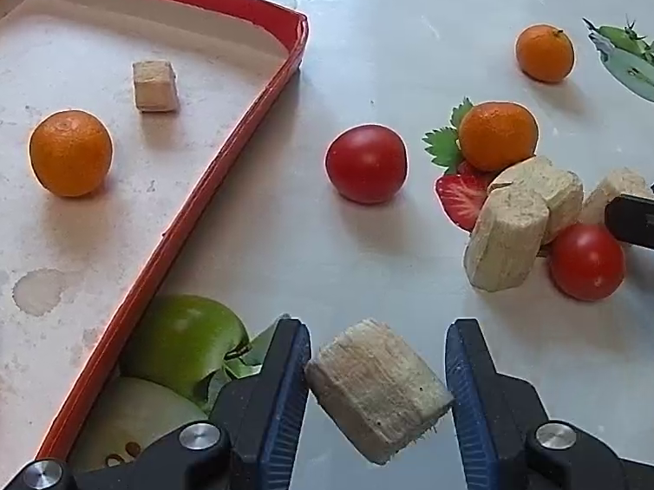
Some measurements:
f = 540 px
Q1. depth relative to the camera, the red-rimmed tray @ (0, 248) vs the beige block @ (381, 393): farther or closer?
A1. farther

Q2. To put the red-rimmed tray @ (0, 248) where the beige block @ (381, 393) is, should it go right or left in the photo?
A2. right

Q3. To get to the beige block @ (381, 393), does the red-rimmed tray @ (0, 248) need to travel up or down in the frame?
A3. down

